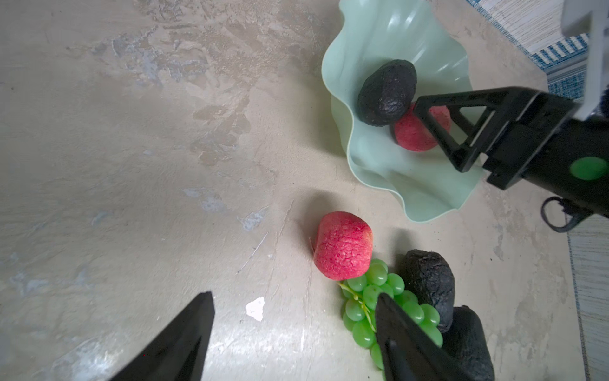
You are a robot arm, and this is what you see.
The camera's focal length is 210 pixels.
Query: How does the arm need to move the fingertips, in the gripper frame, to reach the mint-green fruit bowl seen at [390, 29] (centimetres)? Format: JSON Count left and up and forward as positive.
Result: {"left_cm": -11.5, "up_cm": 12.7, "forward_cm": 23.0}
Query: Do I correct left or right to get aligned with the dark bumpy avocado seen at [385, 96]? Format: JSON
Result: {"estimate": "right"}
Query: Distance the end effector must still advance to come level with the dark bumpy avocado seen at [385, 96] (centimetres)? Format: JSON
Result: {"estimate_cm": 17.4}
